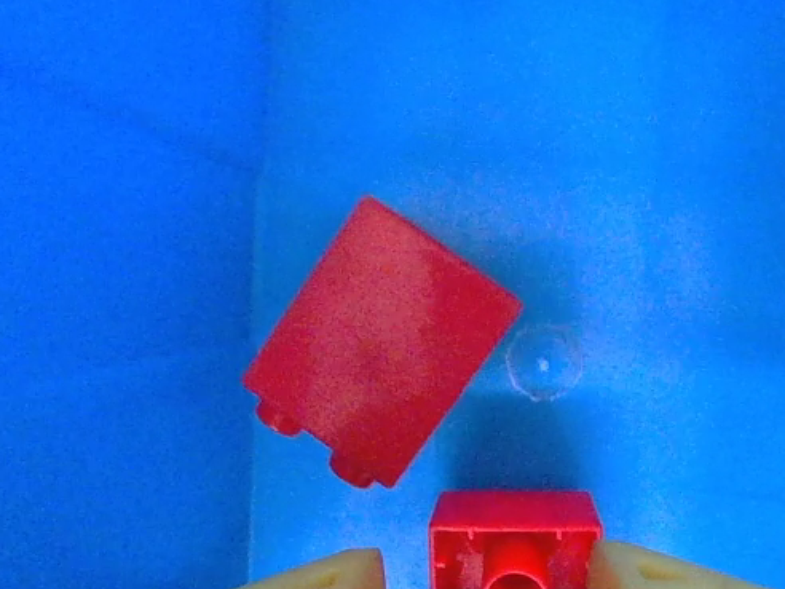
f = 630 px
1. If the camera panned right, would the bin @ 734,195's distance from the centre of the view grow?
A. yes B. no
B.
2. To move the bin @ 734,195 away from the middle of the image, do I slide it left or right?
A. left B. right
B.
